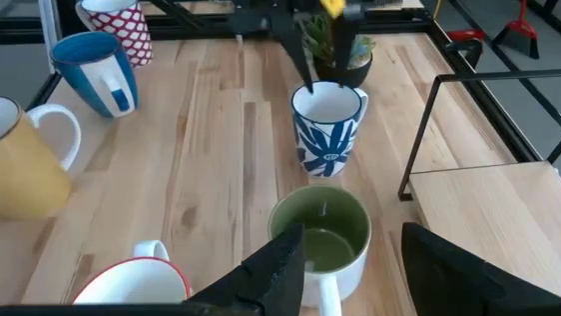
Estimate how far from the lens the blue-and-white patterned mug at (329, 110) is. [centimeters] ~41.0 cm
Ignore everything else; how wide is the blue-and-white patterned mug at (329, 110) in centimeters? ~7.4 cm
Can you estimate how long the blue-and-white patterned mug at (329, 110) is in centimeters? ~12.2 cm
